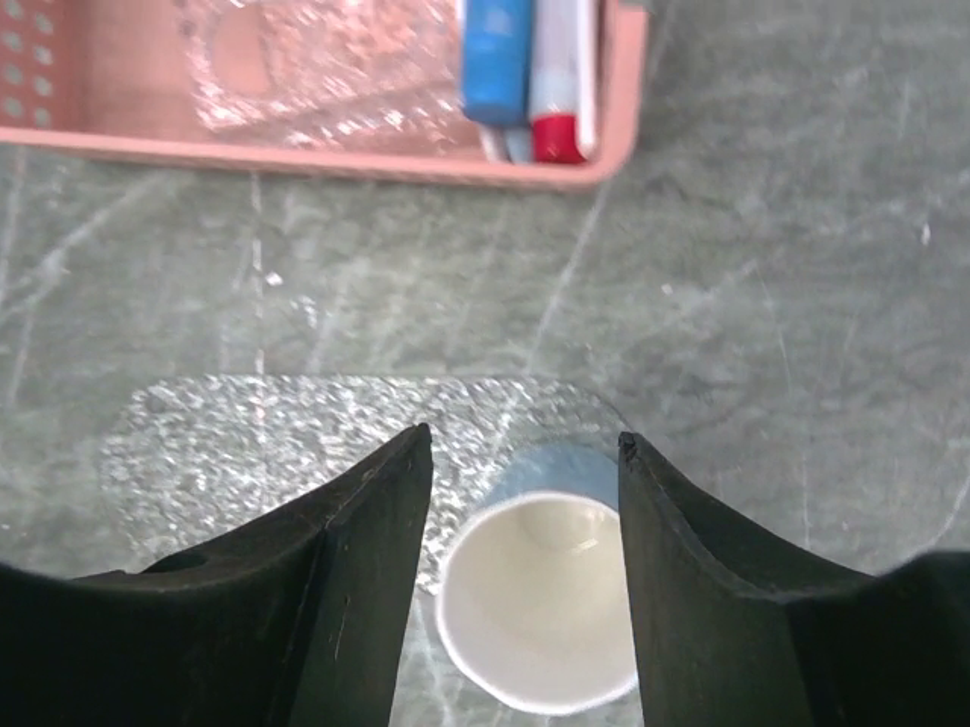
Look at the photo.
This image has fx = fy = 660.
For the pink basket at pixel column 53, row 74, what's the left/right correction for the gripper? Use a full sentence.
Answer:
I need to move sideways to line up with the pink basket at pixel column 53, row 74, and the move is 23.7 centimeters left.
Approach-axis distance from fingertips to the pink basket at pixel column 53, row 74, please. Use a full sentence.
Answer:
The fingertips would come level with the pink basket at pixel column 53, row 74 after a forward move of 23.0 centimeters.
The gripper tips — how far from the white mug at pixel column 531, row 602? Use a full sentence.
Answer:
Measured at the fingertips, my distance to the white mug at pixel column 531, row 602 is 15.1 centimeters.
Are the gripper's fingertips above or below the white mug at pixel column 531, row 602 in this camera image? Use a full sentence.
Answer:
The gripper's fingertips appear above the white mug at pixel column 531, row 602 in the camera image.
